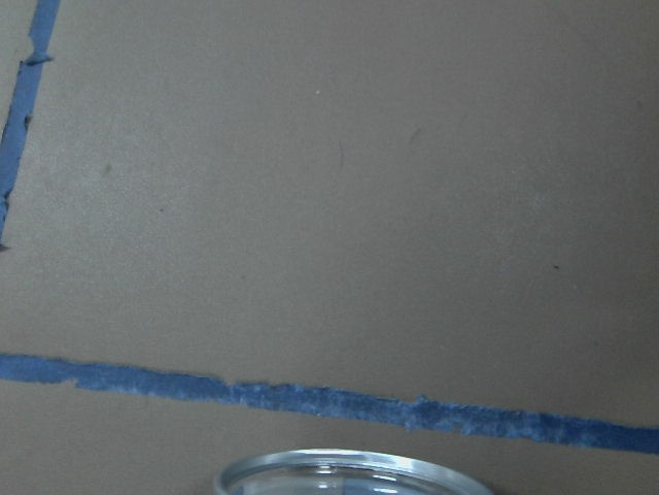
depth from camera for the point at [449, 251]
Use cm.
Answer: 18 cm
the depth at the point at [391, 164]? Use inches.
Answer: 8 in
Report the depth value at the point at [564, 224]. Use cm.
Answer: 18 cm
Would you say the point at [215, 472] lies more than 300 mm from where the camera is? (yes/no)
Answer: No
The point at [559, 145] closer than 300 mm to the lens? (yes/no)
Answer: Yes
